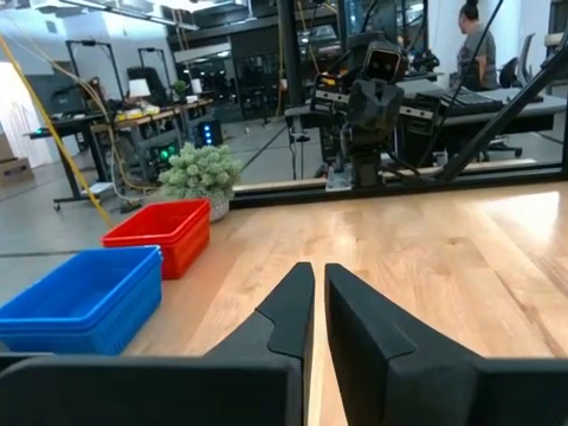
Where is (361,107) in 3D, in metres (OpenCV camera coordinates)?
(0.106, -0.144, 0.524)

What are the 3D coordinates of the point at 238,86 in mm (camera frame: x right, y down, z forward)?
(-573, -1585, 4833)

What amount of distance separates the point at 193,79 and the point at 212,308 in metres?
4.84

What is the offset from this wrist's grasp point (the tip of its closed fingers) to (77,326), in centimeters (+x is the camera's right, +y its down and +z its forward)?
(-19.2, 8.0, 22.6)

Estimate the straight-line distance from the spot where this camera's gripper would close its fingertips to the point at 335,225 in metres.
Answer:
0.54

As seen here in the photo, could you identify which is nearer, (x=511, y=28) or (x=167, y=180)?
(x=167, y=180)

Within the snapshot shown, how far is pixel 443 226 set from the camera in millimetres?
576

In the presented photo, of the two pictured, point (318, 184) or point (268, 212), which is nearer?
point (268, 212)

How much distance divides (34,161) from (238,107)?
2.91 meters

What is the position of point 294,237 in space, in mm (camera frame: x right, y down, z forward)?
(16, 39, 624)

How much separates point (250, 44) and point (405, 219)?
4582 mm

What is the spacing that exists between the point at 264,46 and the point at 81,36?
2.26 m

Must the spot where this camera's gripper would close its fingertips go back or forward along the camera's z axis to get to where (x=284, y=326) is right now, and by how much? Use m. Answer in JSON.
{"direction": "back", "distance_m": 0.042}

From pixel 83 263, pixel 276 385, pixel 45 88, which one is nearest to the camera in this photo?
pixel 276 385

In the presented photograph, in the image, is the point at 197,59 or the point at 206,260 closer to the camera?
the point at 206,260

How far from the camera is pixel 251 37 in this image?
4643 millimetres

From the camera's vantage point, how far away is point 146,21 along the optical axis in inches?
187.75

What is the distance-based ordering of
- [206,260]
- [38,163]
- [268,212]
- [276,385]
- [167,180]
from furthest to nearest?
1. [38,163]
2. [268,212]
3. [167,180]
4. [206,260]
5. [276,385]

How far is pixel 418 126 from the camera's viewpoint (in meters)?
0.57

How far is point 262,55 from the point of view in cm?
469.4

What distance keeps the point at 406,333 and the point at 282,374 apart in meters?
0.04

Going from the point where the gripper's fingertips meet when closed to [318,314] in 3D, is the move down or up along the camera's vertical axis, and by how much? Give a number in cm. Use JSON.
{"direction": "down", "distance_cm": 8.9}

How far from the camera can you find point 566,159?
0.67 meters

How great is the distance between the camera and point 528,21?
370.1 cm

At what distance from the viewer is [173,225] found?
64.7 cm

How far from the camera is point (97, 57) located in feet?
14.83

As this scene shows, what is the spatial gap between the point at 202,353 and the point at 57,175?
5.76m
